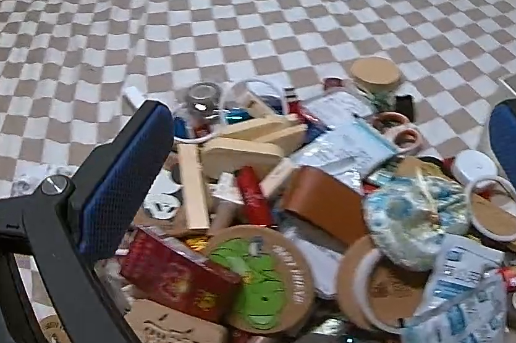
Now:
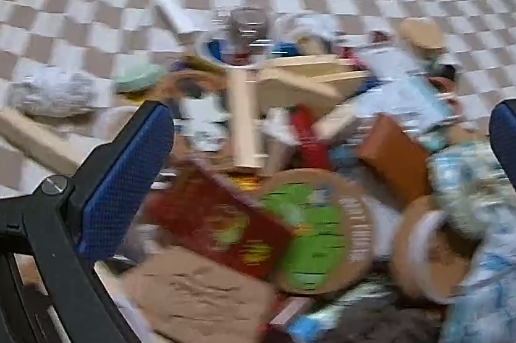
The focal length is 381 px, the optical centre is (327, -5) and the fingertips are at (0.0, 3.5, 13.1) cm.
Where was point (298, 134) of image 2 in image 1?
[242, 194]
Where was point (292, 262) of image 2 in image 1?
[244, 306]
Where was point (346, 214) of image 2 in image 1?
[282, 261]
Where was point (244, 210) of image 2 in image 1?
[190, 266]
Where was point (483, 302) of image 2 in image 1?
[434, 331]
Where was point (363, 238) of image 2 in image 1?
[299, 281]
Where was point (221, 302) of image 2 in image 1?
out of view
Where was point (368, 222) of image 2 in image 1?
[300, 267]
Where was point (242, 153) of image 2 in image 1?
[192, 217]
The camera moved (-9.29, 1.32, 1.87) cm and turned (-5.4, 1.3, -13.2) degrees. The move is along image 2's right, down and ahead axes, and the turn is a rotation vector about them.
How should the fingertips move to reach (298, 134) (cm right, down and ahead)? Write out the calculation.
Match in image 1: (242, 194)
Lens distortion: too large to triangulate
Estimated depth ≈ 29.4 cm
Right of the camera ≈ -2.4 cm
Down from the camera ≈ 11.4 cm
From the fingertips = (right, down, depth) − fingertips = (-2.4, 11.4, 29.4) − (0.0, 3.5, 13.1) = (-2.4, 7.9, 16.3) cm
Would closing now pinch that exact spot? no
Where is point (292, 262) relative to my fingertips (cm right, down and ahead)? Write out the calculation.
Match in image 1: (244, 306)
Lens distortion: too large to triangulate
Estimated depth ≈ 20.9 cm
Right of the camera ≈ -2.3 cm
Down from the camera ≈ 18.0 cm
From the fingertips = (right, down, depth) − fingertips = (-2.3, 18.0, 20.9) − (0.0, 3.5, 13.1) = (-2.3, 14.5, 7.8) cm
Would closing now pinch that exact spot? no
